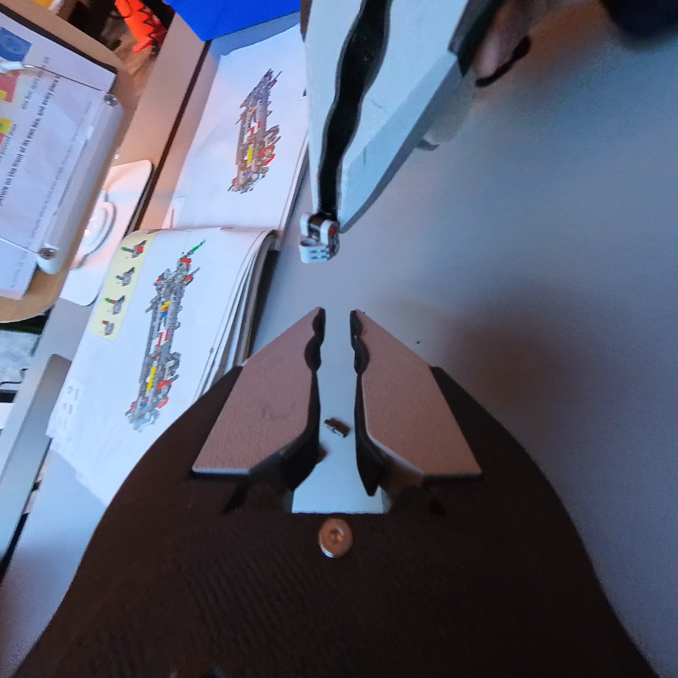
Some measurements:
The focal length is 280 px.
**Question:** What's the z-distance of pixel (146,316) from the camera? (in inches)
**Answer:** Approx. 10.8 in

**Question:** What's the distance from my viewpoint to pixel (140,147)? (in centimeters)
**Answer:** Approx. 44.3 cm

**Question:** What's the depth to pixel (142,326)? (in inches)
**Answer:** Approx. 10.7 in

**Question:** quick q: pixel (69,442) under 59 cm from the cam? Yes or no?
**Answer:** Yes

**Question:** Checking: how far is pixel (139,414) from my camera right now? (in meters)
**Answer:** Approx. 0.241 m

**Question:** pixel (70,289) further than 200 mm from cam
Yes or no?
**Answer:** Yes

